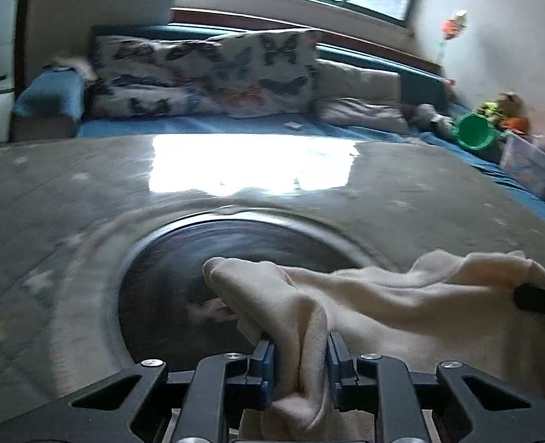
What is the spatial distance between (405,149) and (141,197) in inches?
21.19

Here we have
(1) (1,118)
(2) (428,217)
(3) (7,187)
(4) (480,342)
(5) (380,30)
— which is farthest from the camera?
(5) (380,30)

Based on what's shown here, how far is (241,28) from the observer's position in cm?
202.8

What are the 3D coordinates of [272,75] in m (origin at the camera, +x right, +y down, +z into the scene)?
(-0.009, -0.742, 1.787)

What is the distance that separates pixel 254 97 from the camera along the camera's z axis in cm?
176.9

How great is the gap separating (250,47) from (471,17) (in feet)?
6.082

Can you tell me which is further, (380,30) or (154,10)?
(380,30)

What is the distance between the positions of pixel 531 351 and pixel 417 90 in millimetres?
2491

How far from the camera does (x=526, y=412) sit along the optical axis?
0.057m

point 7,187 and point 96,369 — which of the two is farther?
point 7,187

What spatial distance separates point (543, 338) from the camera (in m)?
0.193

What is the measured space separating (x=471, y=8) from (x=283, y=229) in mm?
2918

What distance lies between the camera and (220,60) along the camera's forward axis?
5.456 ft

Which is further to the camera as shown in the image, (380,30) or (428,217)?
(380,30)

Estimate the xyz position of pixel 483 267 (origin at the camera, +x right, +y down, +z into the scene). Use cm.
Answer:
(13.8, 2.8, 21.3)

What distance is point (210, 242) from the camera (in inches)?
13.43

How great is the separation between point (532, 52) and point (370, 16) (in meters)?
1.400

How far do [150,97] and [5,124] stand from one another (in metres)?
1.518

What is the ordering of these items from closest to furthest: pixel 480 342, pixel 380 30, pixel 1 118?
pixel 480 342 → pixel 1 118 → pixel 380 30

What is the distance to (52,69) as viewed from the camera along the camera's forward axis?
1274mm

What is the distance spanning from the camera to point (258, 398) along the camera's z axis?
9.7 centimetres

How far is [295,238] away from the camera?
0.376 metres

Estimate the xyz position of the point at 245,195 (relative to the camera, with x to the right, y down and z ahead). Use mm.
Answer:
(-31, -30, 424)
